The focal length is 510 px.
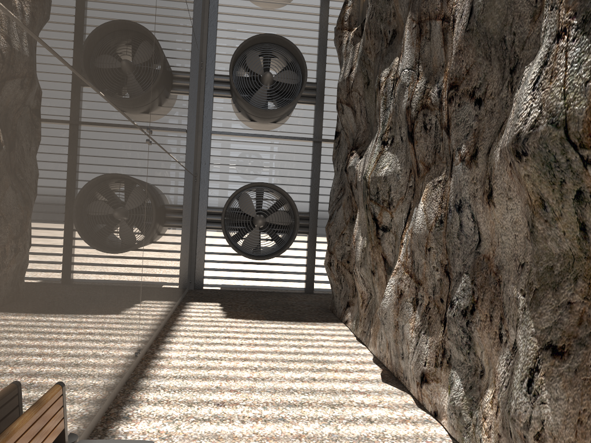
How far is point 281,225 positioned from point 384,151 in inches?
228

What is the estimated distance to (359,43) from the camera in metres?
8.59

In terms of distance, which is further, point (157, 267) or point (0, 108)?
point (157, 267)

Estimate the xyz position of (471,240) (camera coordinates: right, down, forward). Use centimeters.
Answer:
(146, 16, 424)

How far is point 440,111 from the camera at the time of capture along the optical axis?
16.3 ft

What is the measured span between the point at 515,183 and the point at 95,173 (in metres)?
2.87

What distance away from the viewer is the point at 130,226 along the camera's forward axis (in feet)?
15.8

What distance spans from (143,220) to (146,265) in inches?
24.2

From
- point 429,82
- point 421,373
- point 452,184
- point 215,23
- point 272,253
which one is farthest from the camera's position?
point 215,23

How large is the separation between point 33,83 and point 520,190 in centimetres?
288

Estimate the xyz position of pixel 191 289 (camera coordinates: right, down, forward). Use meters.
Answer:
(-2.36, 1.53, 11.58)

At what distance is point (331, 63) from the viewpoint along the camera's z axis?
12108 millimetres

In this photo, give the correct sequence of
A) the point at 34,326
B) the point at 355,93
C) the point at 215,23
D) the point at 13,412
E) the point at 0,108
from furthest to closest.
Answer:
the point at 215,23
the point at 355,93
the point at 34,326
the point at 13,412
the point at 0,108

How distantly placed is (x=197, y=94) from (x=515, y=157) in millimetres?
8643

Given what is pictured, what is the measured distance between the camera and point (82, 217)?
333 cm

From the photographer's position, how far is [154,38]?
553 centimetres

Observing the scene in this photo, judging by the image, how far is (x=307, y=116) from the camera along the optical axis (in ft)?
39.6

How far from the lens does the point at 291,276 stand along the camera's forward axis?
1206 centimetres

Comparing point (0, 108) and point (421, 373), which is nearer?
point (0, 108)

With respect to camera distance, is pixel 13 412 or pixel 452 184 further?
pixel 452 184

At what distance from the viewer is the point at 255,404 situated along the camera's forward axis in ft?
15.5

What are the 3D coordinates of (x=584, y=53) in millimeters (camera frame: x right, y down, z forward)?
(1493, -866, 2645)

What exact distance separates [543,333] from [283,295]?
8.71 metres
